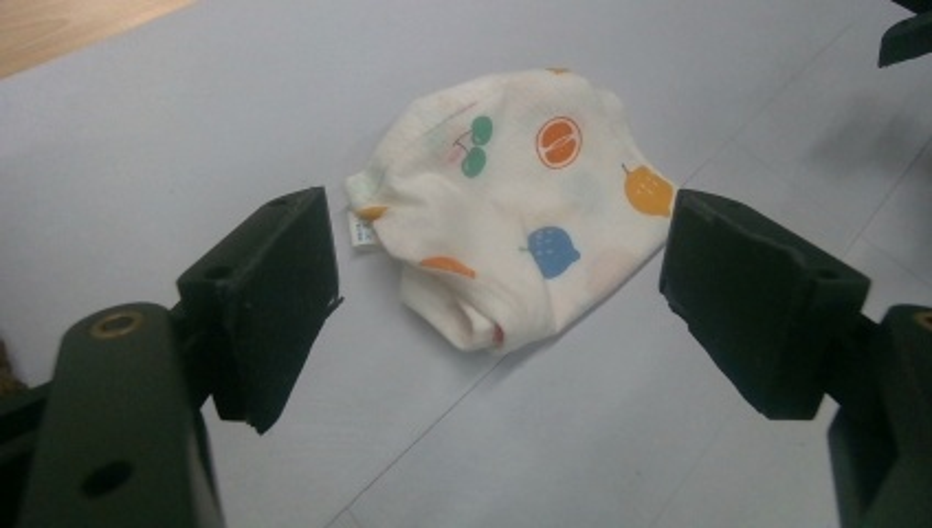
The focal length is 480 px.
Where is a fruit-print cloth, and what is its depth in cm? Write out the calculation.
Pixel: (508, 192)
Opposite edges: (440, 90), (583, 312)
Apparent size = sqrt((583 - 440)**2 + (312 - 90)**2) = 264 px
True size ~ 13.2 cm
Depth = focal length * true size / apparent size = 480 * 13.2 / 264 = 24.0 cm
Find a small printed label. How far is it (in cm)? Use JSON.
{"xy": [363, 238], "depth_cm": 23.3}
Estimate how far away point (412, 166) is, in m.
0.230
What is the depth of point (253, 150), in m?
0.257
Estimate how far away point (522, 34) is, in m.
0.325
